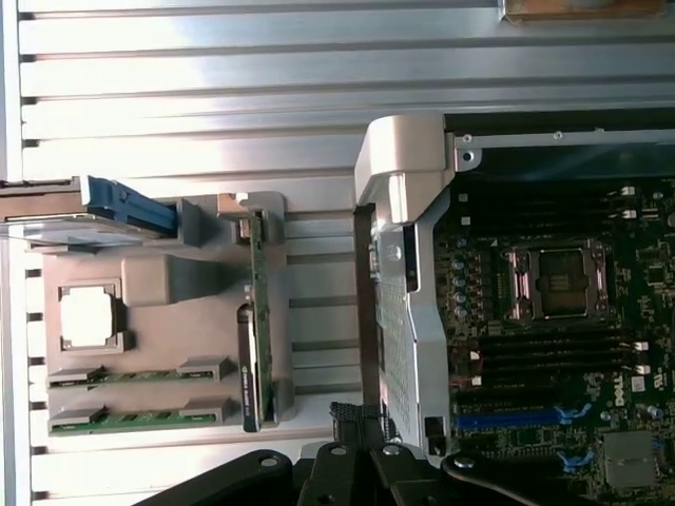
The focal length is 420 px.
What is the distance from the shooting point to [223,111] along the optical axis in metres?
0.389

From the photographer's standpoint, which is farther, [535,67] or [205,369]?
[535,67]

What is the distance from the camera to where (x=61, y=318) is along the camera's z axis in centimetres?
35.5

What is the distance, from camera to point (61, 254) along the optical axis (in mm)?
361

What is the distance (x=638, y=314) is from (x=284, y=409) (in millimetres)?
330

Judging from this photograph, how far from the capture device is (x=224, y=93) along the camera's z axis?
15.34 inches

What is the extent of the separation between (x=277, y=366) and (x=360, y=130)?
0.759ft

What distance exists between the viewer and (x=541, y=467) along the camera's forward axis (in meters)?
0.363

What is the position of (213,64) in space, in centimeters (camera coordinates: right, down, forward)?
(-11.6, -18.3, 39.0)

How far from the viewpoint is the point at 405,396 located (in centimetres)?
24.7

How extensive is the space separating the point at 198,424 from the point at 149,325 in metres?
0.098

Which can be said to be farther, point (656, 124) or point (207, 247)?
point (207, 247)

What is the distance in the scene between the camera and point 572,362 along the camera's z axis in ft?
1.202

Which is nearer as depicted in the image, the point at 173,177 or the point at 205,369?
the point at 205,369

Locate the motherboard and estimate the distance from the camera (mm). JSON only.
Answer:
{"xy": [548, 317], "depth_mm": 363}

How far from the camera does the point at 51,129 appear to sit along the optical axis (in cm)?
38.3

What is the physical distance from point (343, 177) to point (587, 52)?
27.1 centimetres

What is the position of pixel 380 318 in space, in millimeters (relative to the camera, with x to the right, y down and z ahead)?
(36, 50, 341)
